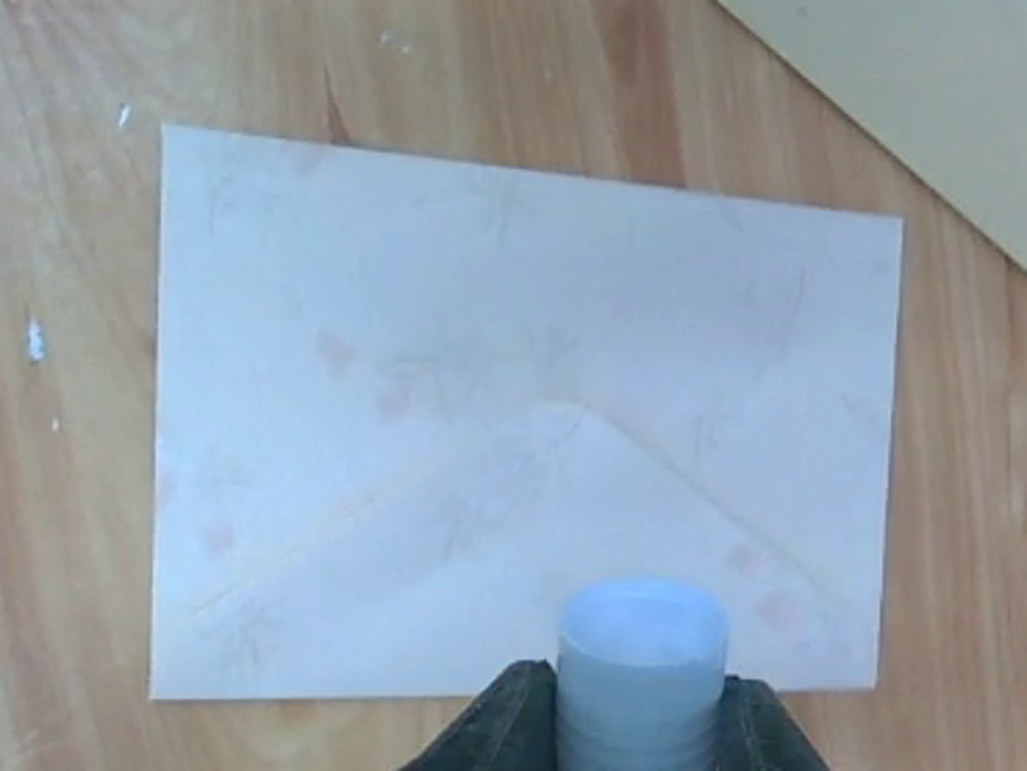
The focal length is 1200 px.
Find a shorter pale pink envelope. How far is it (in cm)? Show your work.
Pixel: (528, 378)
Edge pixels: (159, 412), (889, 432)
Apparent size = √((889 - 159)² + (432 - 412)²) = 730 px
Physical size ≈ 16.0 cm
Depth = focal length · physical size / apparent size = 1200 · 16.0 / 730 = 26.3 cm
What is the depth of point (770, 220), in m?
0.271
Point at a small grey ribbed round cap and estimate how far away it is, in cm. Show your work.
Pixel: (642, 628)
Edge pixels: (559, 696), (720, 696)
Apparent size = 720 - 559 = 161 px
Physical size ≈ 1.8 cm
Depth = focal length · physical size / apparent size = 1200 · 1.8 / 161 = 13.4 cm
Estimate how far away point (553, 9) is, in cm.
25.2
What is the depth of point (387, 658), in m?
0.251
